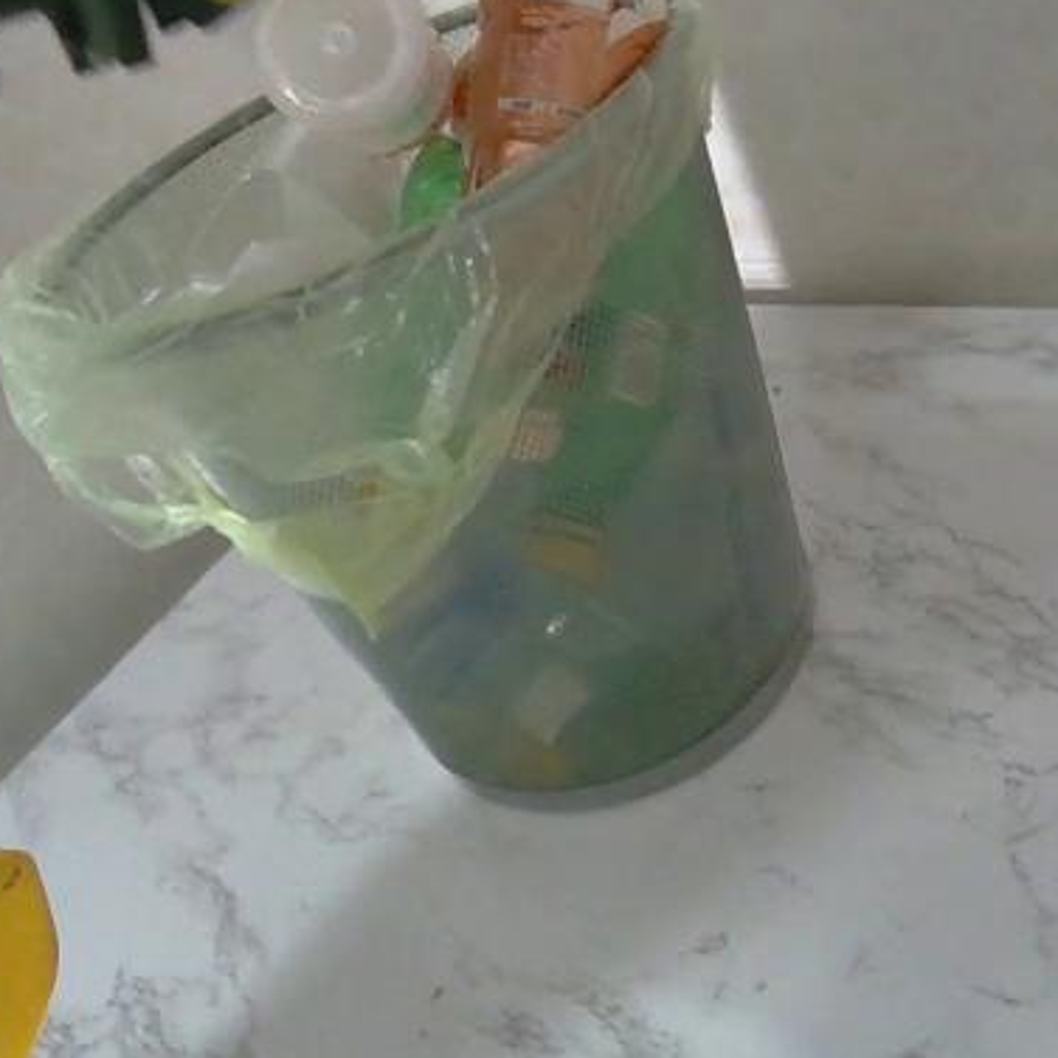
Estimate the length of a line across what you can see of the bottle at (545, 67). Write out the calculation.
Physical span ≈ 4.8 cm
Opposite edges: (472, 47), (616, 87)
Span in pixels = √((616 - 472)² + (87 - 47)²) = 149 px
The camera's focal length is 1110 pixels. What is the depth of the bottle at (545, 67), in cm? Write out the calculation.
Distance = focal length × physical span / span in pixels = 1110 × 4.8 / 149 = 35.8 cm
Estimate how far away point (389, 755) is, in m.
0.565
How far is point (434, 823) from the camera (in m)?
0.521
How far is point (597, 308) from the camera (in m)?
0.347
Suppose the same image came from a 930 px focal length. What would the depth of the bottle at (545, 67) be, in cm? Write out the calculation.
Distance = focal length × physical span / span in pixels = 930 × 4.8 / 149 = 30.0 cm
